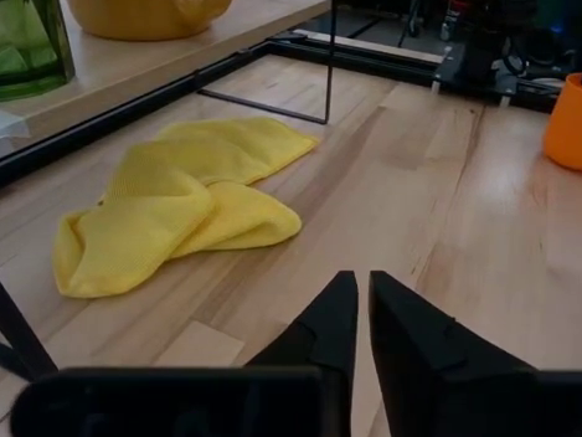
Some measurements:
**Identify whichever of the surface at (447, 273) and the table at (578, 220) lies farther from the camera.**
The table at (578, 220) is more distant.

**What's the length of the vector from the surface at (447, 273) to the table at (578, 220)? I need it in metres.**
About 0.175 metres apart.

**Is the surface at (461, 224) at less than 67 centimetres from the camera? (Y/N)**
Y

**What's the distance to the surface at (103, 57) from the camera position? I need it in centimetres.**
Looks like 25.9 centimetres.

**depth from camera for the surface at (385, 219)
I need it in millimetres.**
Close to 375 millimetres.

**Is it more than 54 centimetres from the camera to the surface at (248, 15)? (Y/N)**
N

